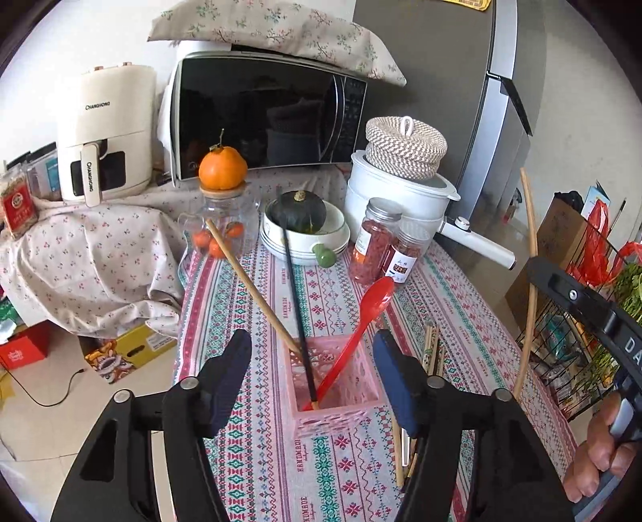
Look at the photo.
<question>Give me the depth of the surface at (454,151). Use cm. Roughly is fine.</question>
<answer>About 54 centimetres.</answer>
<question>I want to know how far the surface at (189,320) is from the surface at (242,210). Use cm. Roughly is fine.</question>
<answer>Just about 22 centimetres.</answer>
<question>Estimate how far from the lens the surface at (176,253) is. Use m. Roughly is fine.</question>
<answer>0.48 metres or so.</answer>
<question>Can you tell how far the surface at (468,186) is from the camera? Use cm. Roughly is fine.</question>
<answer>It's roughly 54 centimetres from the lens.</answer>
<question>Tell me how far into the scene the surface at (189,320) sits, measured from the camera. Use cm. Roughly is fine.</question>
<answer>Close to 32 centimetres.</answer>
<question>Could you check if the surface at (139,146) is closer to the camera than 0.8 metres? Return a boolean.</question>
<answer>true</answer>
